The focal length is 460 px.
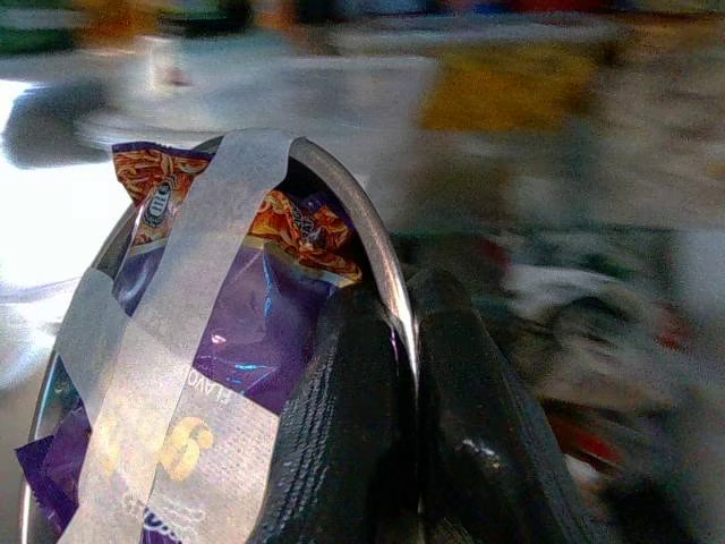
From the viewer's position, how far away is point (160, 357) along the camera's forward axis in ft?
0.393

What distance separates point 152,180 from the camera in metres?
0.140

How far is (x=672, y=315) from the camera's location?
0.303m

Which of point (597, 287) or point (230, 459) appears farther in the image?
point (597, 287)

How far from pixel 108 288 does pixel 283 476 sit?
0.419 feet

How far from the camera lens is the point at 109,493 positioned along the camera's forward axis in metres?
0.123

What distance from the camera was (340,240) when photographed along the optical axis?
0.107 m

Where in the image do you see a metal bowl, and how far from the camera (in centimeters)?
[375, 226], 9.9 centimeters

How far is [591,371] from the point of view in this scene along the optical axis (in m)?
0.294

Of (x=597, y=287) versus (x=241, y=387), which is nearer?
(x=241, y=387)

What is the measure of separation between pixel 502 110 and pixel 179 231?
0.236 metres

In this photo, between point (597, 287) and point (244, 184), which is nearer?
point (244, 184)

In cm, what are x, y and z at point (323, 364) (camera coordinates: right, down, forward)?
(-0.6, 1.4, 6.9)

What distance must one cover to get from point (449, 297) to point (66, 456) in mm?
139

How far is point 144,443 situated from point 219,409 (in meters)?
0.028

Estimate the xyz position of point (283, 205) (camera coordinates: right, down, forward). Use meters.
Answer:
(-0.019, -0.014, 0.109)

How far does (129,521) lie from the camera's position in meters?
0.117

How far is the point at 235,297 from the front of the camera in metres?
0.109
